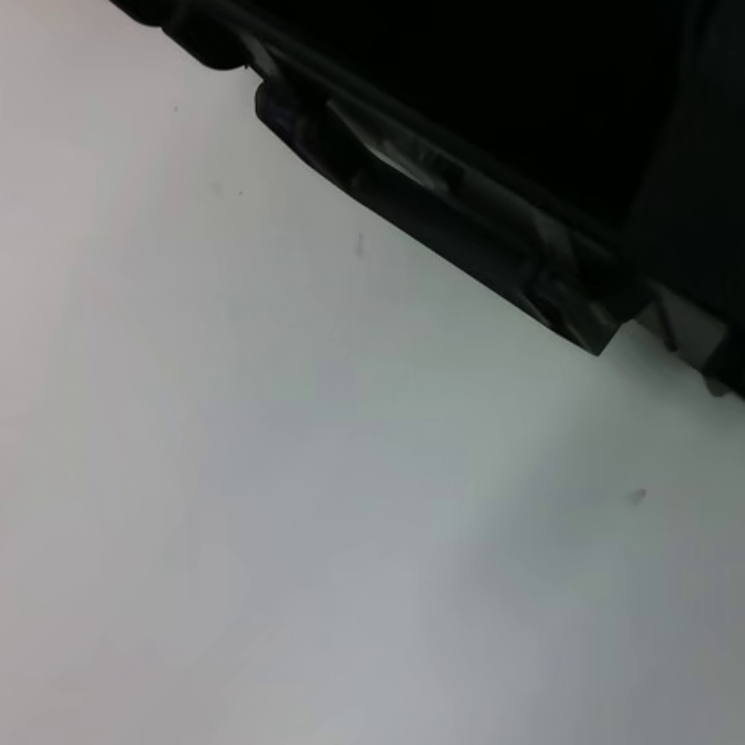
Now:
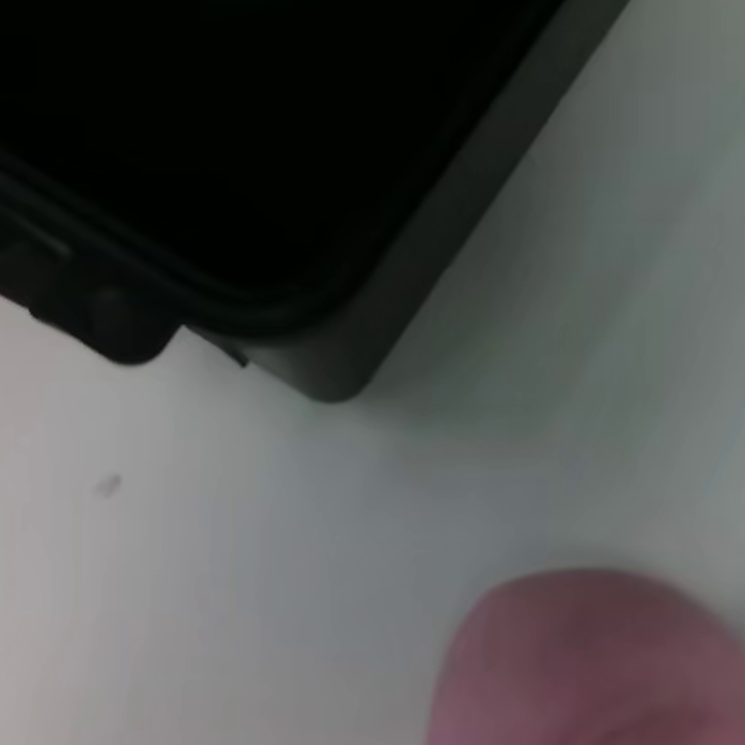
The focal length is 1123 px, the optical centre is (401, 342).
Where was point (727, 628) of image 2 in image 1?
out of view
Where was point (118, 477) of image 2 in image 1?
[642, 492]
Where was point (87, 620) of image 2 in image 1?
[617, 602]
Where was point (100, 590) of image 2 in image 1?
[627, 579]
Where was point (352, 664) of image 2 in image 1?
out of view
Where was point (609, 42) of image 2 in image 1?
out of view
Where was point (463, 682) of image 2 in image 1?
out of view
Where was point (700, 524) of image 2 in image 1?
out of view
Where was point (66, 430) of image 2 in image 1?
[599, 451]
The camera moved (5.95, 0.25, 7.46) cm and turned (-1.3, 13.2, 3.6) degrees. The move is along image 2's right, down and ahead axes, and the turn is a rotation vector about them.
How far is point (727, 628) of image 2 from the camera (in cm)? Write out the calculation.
In image 1: out of view, so can't triangulate
Depth ~ 23.5 cm
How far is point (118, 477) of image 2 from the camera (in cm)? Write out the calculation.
In image 1: (642, 492)
Lens distortion: small
Without the rotation = (642, 492) rotated by (1.3, -13.2, -3.6) degrees = (387, 456)
Disparity in x = 387 - 118 = 269 px
Pixels from centre = 387 - 401 = -14 px
Depth = (focal length * move right - pixels from centre * move ahead) / disparity = (1123 * 5.95 - (-14) * 7.46) / 269 = (6681.85 - (-104.44)) / 269 = 6786.29 / 269 = 25.2 cm
